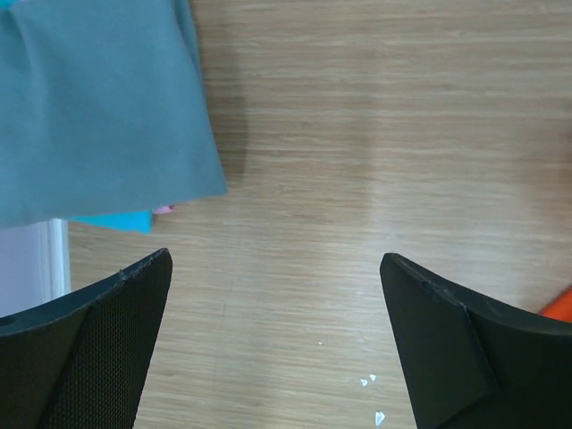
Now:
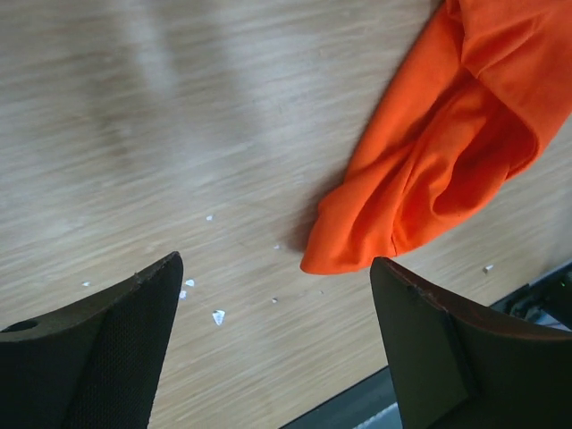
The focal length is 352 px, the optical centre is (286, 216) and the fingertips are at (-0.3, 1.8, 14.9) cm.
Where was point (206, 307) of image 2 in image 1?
[374, 403]
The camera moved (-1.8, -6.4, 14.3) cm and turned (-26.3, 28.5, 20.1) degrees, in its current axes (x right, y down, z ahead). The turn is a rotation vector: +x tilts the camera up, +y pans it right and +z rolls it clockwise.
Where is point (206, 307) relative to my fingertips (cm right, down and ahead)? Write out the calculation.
Same point in image 1: (374, 403)
Lens distortion: small
Corrected for the turn = (374, 403) rotated by (26.3, -28.5, -20.1) degrees = (221, 218)
Parallax in y = 218 - 307 = -89 px
Pixels from centre = 218 - 216 = 2 px
Depth = (focal length * move down - pixels from centre * move ahead) / parallax = (352 * (-6.4) - 2 * 14.3) / (-89) = (-2252.8 - 28.6) / (-89) = -2281.4 / (-89) = 25.6 cm
Right of the camera = (x - centre x) * depth / focal length = (206 - 286) * 25.6 / 352 = -5.8 cm
Down from the camera = (y - centre y) * depth / focal length = (307 - 216) * 25.6 / 352 = 6.6 cm
Offset = (right, down, depth) - fingertips = (-5.8, 6.6, 25.6) - (-0.3, 1.8, 14.9) = (-5.5, 4.8, 10.7) cm
Would closing now pinch that exact spot? no
